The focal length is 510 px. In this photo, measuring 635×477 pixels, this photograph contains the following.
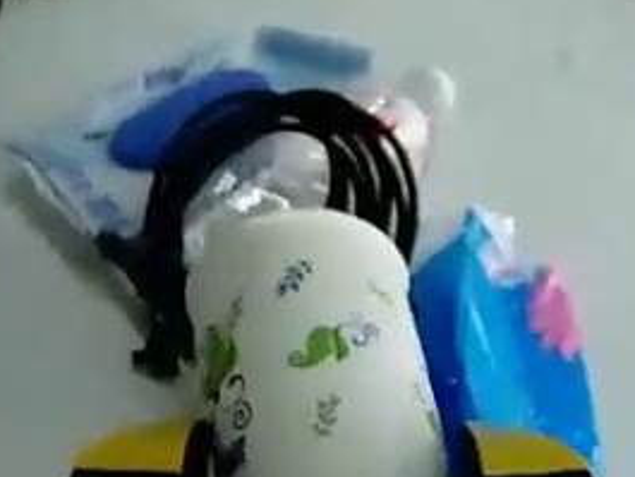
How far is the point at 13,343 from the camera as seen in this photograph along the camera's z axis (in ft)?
0.584

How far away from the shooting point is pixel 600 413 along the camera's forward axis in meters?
0.171

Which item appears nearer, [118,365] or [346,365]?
[346,365]

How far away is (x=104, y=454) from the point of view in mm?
88

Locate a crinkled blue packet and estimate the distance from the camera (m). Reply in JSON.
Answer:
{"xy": [523, 358], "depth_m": 0.160}

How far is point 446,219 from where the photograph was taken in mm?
245

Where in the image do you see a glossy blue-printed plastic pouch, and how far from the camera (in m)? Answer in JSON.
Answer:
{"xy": [118, 128], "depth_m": 0.269}

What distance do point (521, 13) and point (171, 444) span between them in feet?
1.775

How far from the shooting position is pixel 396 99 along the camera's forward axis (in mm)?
224

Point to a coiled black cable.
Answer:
[271,159]

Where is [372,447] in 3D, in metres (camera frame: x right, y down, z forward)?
(0.010, 0.040, 0.091)

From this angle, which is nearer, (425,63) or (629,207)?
(629,207)

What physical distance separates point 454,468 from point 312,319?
0.044 m

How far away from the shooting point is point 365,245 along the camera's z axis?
12.8 cm

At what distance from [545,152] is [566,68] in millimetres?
154

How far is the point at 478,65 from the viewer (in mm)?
372

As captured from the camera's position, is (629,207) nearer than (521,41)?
Yes

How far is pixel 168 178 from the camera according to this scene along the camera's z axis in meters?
0.196

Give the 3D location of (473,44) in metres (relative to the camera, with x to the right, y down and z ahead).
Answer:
(0.135, -0.167, 0.402)

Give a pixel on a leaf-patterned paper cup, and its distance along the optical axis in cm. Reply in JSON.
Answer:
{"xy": [307, 394], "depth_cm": 9.8}

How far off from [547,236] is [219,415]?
19.8cm
